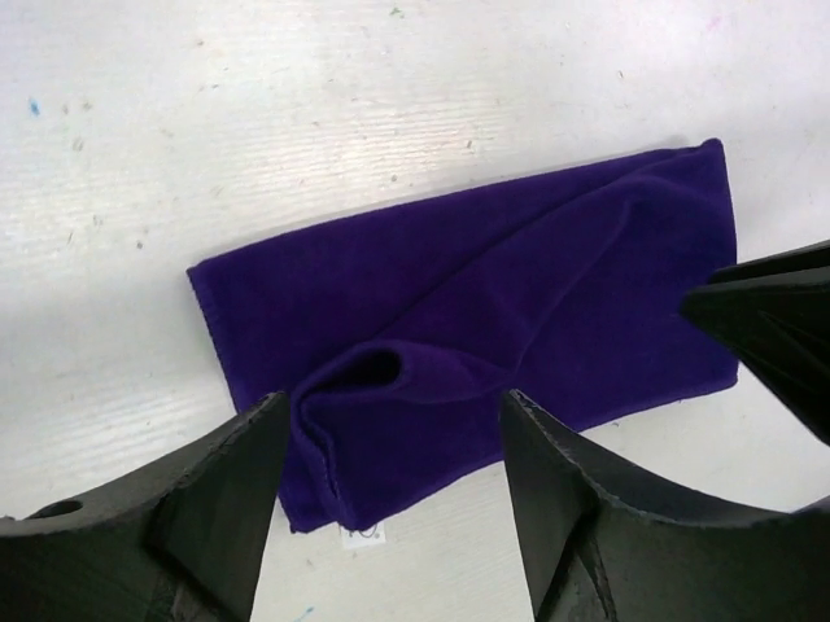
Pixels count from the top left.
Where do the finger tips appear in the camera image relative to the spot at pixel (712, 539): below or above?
above
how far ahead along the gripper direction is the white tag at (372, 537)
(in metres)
approx. 0.012 m
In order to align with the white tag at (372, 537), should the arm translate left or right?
left
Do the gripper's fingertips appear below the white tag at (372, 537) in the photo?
no
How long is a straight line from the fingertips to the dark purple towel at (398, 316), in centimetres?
approx. 10.5 cm
